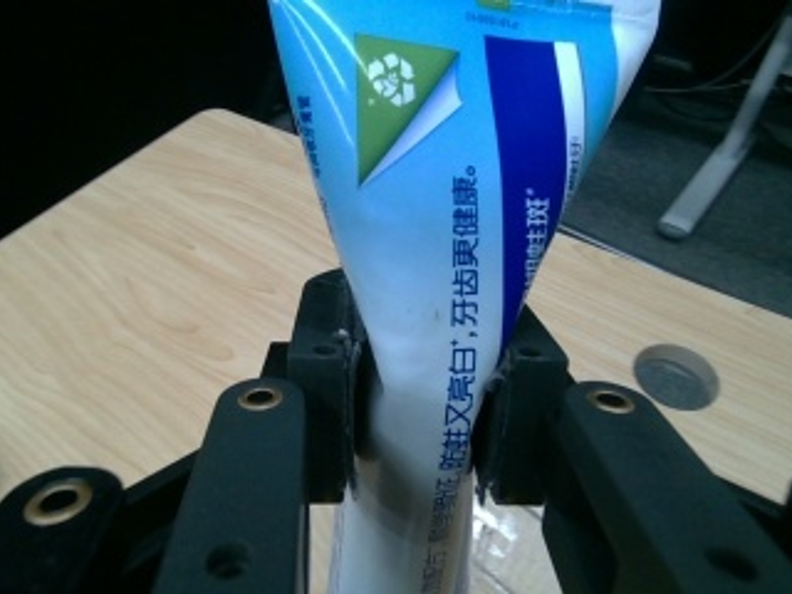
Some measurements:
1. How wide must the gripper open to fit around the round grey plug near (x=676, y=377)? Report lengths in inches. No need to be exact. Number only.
2
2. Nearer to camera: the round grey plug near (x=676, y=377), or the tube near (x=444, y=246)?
tube
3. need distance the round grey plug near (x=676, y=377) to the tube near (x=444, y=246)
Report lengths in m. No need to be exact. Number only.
0.34
